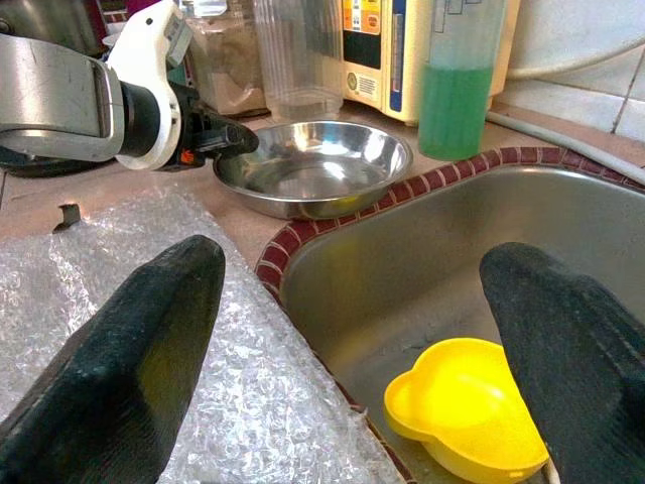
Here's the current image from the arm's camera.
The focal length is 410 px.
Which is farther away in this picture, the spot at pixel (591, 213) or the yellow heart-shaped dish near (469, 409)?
spot at pixel (591, 213)
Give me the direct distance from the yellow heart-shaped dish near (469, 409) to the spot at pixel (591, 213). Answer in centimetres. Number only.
21.0
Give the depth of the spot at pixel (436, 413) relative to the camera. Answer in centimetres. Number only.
31.3
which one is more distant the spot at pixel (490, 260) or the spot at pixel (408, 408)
spot at pixel (408, 408)
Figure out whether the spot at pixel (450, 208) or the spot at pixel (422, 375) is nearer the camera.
spot at pixel (422, 375)
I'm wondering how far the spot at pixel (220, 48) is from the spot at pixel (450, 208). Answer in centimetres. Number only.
30.6
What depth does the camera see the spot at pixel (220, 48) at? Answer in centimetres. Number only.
45.0
